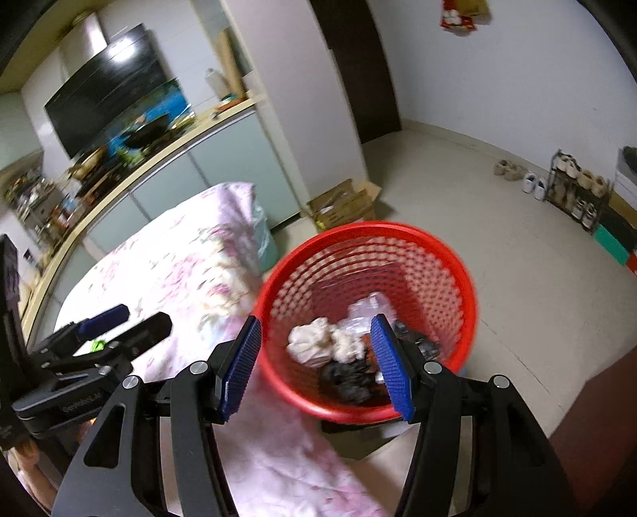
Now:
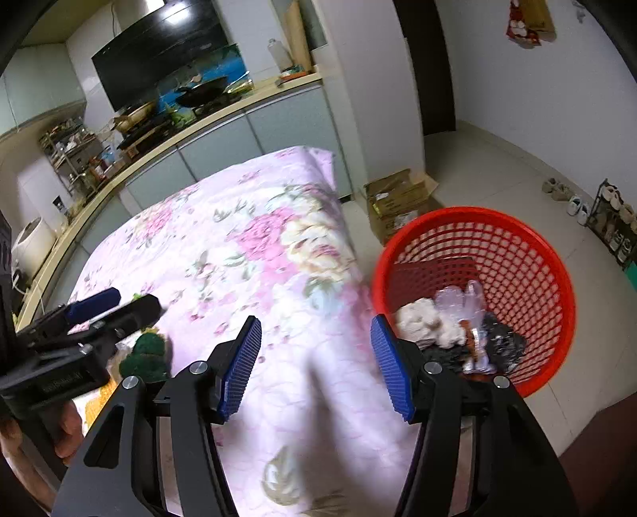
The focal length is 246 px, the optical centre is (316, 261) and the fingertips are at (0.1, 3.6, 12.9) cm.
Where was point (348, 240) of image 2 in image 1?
[245, 274]
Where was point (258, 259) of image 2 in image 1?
[173, 301]
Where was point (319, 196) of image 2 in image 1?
[224, 236]
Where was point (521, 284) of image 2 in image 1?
[429, 288]
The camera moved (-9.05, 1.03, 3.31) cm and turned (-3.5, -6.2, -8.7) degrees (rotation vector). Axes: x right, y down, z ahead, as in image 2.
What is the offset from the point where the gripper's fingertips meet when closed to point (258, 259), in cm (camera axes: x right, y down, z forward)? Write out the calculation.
In image 1: (173, 301)
Lens distortion: too large to triangulate
Depth ≈ 24.7 cm
Right of the camera = (x - centre x) · depth / focal length = (258 - 316) · 24.7 / 246 = -5.8 cm
Down from the camera = (y - centre y) · depth / focal length = (259 - 261) · 24.7 / 246 = -0.2 cm
Offset = (right, down, depth) - fingertips = (-5.8, -0.2, 24.7) - (0.1, 3.6, 12.9) = (-5.9, -3.8, 11.8) cm
Between the fingers? no
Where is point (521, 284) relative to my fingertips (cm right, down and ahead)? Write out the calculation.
In image 1: (429, 288)
Lens distortion: too large to triangulate
Depth ≈ 21.0 cm
Right of the camera ≈ 24.0 cm
Down from the camera ≈ 2.7 cm
Offset = (right, down, depth) - fingertips = (24.0, 2.7, 21.0) - (0.1, 3.6, 12.9) = (23.9, -0.9, 8.1) cm
Between the fingers? no
